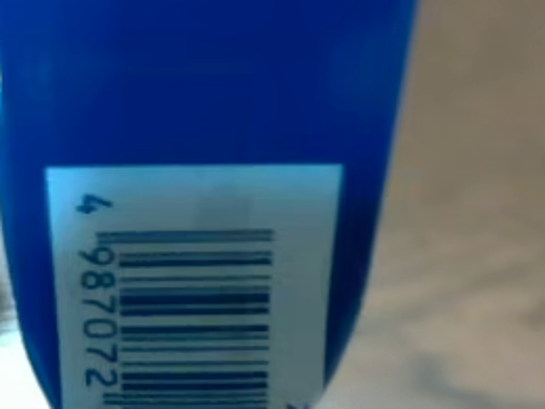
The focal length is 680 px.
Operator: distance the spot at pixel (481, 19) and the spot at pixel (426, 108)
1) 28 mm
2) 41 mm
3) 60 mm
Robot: 2
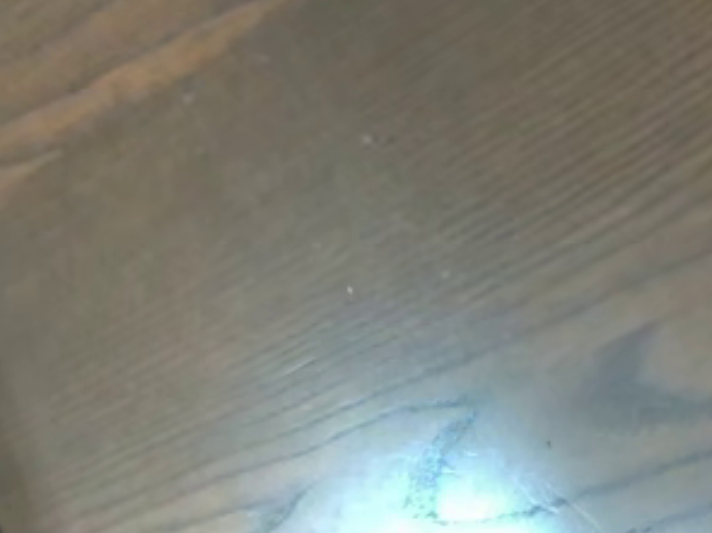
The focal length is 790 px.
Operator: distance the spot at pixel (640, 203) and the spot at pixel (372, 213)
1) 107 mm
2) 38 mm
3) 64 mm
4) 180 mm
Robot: 1
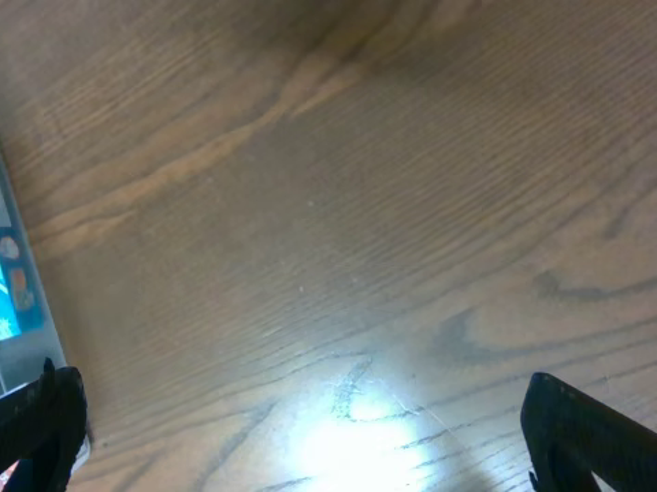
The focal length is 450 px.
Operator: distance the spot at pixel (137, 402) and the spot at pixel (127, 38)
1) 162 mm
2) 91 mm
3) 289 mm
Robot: 3
